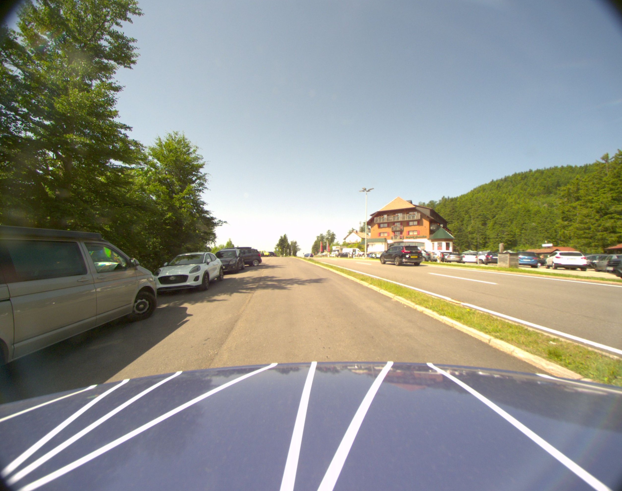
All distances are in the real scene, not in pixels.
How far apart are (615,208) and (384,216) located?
4460 centimetres

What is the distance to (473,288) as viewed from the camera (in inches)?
322

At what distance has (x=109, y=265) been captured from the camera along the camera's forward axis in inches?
186

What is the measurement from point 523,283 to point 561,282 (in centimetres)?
152

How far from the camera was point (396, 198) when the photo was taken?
7148 cm

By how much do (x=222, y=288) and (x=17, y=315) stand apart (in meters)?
7.09

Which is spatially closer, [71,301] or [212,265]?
[71,301]

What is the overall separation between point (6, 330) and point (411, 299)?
7.29 metres

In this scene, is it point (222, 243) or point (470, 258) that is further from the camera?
point (222, 243)

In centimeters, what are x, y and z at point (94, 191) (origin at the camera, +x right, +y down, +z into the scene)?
(-711, -177, 760)

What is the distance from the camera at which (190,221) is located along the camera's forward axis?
1404 centimetres

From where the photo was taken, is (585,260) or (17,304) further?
(585,260)

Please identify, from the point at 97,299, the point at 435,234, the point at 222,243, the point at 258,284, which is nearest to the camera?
the point at 97,299

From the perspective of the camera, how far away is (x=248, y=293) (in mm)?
8362

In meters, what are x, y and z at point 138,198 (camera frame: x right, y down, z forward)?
(-9.13, -2.47, 12.21)

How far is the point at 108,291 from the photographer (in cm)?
440

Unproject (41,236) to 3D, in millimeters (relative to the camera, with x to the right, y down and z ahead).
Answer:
(-7582, -253, 6506)

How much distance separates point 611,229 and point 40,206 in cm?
6873

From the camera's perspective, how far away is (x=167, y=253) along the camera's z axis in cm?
1577

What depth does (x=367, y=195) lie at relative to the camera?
34284 millimetres

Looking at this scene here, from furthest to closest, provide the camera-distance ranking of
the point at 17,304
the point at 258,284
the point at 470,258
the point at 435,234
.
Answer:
the point at 435,234 → the point at 470,258 → the point at 258,284 → the point at 17,304

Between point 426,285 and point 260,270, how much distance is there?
11.7m

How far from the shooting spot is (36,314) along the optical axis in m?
3.12
